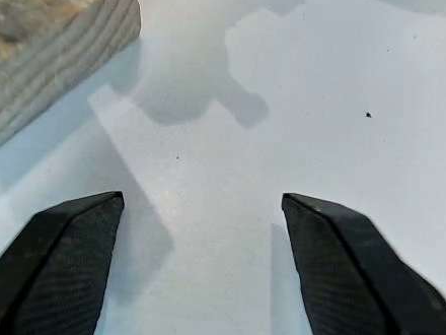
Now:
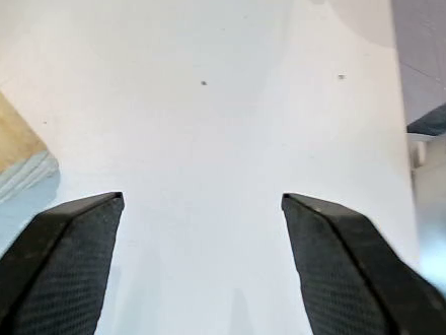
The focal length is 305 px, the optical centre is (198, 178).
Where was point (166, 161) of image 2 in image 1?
hidden
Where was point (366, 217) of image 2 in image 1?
on the gripper
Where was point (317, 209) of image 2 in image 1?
on the gripper
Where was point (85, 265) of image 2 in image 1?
on the gripper
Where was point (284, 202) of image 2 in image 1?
on the gripper
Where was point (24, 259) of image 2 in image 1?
on the gripper
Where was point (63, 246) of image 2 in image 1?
on the gripper
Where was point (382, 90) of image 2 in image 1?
out of view
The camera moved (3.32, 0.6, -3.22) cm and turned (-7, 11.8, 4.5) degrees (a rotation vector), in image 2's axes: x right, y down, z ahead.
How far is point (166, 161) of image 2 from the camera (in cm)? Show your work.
Same point in image 1: hidden, so can't triangulate
Depth ≈ 15.7 cm
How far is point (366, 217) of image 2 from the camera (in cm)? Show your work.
Same point in image 1: it moves with the camera, so can't triangulate
Depth ≈ 7.0 cm
